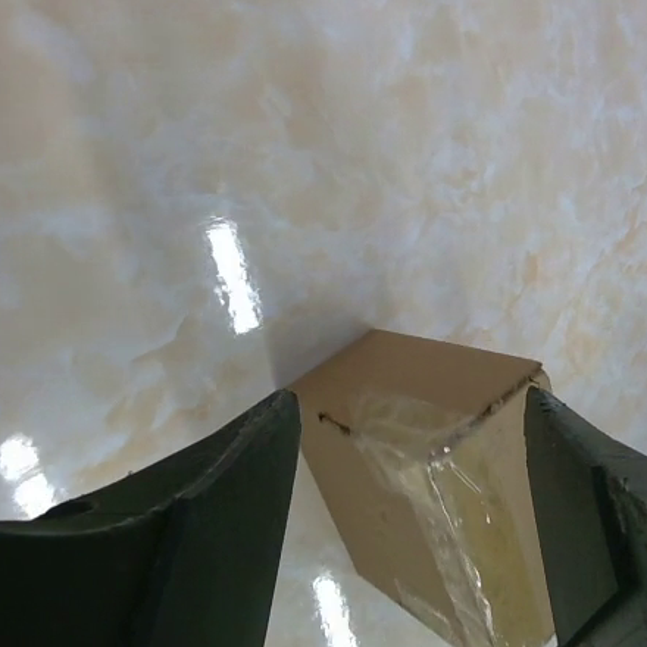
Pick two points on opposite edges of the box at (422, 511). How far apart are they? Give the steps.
Physical span ≈ 12.1 cm
Endpoints: (418, 339), (425, 624)
Apparent span = √((425 - 418)² + (624 - 339)²) = 285 px
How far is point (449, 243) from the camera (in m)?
0.306
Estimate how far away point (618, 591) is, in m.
0.080
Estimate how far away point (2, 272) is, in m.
0.184
